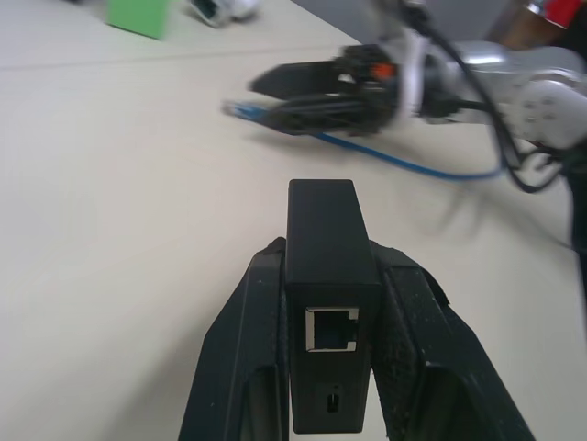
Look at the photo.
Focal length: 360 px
Input: How far away from the viewer does point (125, 35) sit?
Output: Estimated at 31.5cm.
Input: Locate any box and estimate the distance from the camera (centimetres). It may not be in the frame, in which case answer 'null'.
Output: (326, 277), 7.0cm
Input: When you look at this picture and think about how far things are from the camera, which would you say is nearer, point (479, 193) or point (432, 300)?
Output: The closer one is point (432, 300).
